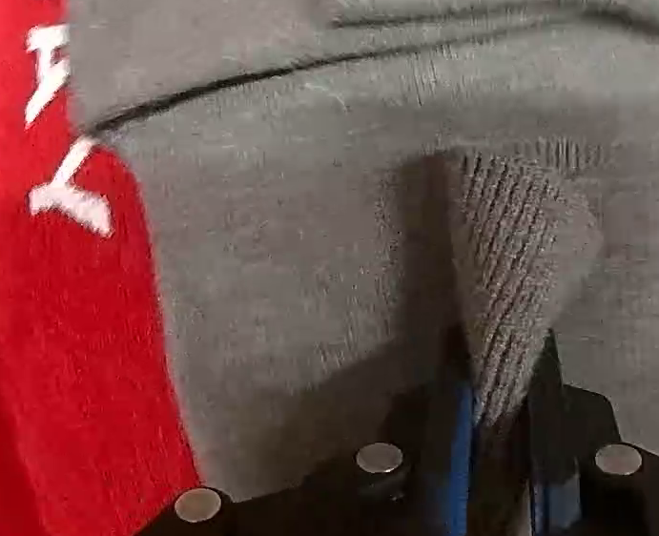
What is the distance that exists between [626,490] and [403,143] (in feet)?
0.291

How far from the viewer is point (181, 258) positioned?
14.2cm

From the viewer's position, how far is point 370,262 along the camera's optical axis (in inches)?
5.27

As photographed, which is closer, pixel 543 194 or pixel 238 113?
pixel 543 194

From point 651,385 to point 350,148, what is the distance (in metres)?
0.092

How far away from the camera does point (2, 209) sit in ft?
0.504

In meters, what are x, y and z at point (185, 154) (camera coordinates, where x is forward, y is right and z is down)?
(0.139, -0.036, -0.026)

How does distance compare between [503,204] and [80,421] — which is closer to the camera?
[503,204]

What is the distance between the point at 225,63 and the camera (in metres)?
0.128

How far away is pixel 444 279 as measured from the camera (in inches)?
5.16

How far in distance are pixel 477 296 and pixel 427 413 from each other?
0.027 m

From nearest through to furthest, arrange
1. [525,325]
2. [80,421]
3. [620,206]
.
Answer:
[525,325] < [620,206] < [80,421]

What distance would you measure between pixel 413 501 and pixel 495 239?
5.4cm

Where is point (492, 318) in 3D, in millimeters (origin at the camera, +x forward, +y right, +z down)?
(107, 30, 10)

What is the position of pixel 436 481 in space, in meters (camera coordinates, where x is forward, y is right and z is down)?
(0.083, 0.014, 0.032)

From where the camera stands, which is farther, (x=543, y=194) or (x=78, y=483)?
(x=78, y=483)

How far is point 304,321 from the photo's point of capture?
13.6 centimetres

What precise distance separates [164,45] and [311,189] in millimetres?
50

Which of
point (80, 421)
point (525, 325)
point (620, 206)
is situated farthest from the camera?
point (80, 421)

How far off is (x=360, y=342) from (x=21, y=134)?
0.368 ft

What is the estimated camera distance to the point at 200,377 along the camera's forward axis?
142 millimetres

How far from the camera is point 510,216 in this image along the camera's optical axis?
111mm

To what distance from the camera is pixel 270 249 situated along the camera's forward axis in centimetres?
13.7
